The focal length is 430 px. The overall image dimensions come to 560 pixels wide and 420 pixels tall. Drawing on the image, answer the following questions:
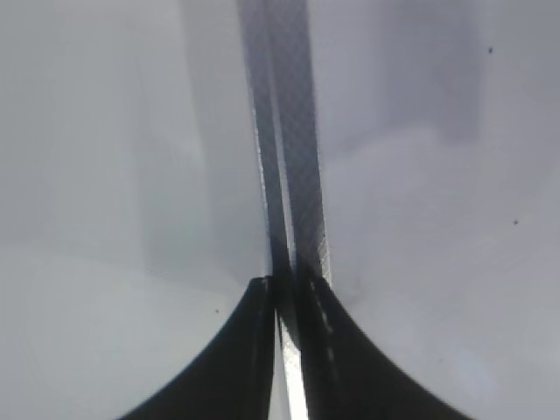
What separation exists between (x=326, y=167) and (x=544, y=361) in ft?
0.31

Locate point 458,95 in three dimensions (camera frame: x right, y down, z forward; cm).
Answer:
(4.9, -2.8, 12.0)

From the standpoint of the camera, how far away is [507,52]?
118 millimetres

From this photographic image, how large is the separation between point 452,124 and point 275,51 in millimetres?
53

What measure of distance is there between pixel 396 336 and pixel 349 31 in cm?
9.1

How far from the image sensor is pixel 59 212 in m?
0.13

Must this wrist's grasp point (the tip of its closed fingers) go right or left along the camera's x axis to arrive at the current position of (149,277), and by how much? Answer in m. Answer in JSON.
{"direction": "left", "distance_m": 0.043}

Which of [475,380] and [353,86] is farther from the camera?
[475,380]

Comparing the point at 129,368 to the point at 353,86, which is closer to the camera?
the point at 353,86

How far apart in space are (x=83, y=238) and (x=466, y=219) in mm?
114

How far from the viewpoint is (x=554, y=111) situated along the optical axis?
12.2cm

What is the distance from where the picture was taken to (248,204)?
0.422 ft

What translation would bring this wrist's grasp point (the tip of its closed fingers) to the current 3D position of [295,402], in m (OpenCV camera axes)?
(0.002, 0.031, 0.020)

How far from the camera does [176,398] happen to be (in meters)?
0.07

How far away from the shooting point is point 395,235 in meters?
0.13

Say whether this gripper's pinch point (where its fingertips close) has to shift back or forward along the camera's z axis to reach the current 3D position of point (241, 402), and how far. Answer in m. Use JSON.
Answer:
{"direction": "back", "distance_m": 0.056}

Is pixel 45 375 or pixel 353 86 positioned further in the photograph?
pixel 45 375

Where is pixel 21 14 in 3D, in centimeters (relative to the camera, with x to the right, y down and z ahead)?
(-7.0, -4.9, 11.7)

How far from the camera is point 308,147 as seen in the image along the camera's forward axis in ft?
0.40

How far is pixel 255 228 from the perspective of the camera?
0.13 meters

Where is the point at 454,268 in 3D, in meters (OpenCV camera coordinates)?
(0.052, 0.022, 0.130)

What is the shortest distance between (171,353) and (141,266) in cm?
3.1

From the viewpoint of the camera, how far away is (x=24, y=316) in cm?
13.5

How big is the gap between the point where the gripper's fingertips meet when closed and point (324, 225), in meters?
0.03
